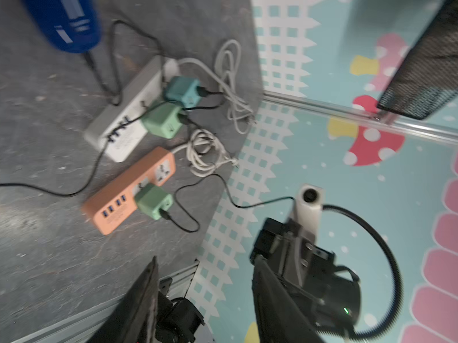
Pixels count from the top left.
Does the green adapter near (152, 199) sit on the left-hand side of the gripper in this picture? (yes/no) yes
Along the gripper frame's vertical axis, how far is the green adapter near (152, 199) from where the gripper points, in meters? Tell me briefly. Move the gripper 0.088 meters down.
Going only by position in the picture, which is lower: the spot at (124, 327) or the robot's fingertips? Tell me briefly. In the picture, the spot at (124, 327) appears lower than the robot's fingertips.
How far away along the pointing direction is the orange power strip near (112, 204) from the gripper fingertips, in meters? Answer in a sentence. Measured along the approach axis, the fingertips are short of the orange power strip near (112, 204) by 0.157 meters.
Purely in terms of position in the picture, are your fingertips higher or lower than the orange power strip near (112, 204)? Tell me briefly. The fingertips are lower in the picture.
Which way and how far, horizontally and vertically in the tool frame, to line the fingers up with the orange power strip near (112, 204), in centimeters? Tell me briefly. Shift 13.1 centimeters to the left and 7.9 centimeters down.
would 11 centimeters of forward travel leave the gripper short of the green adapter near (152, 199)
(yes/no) yes
